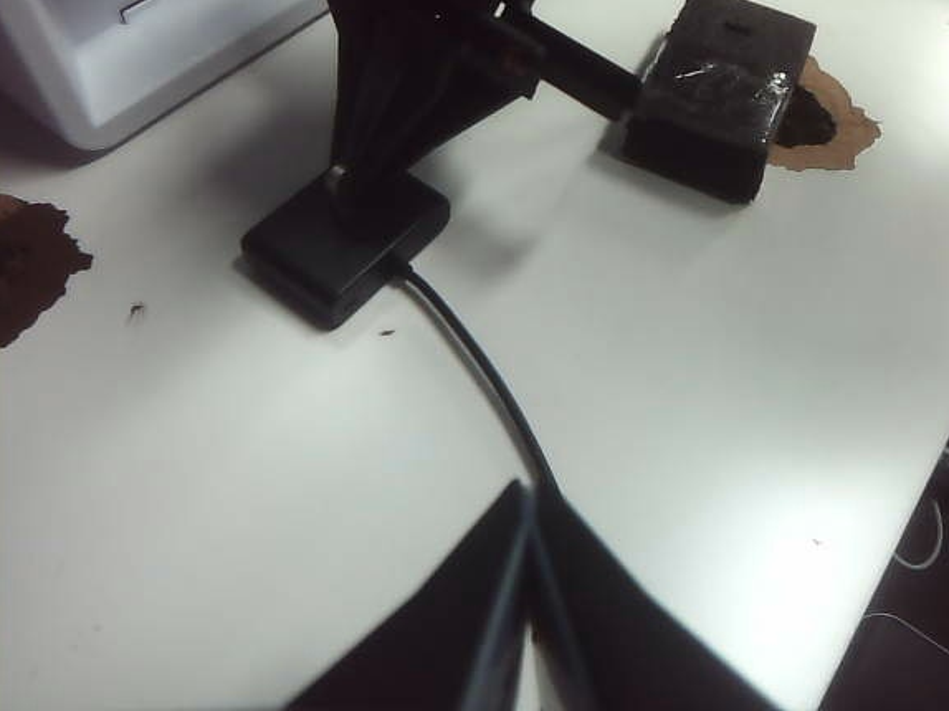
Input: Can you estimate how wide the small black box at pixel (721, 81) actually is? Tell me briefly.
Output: About 2.5 inches, judging by the image.
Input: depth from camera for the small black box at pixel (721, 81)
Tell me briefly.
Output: Depth: 13.9 inches.
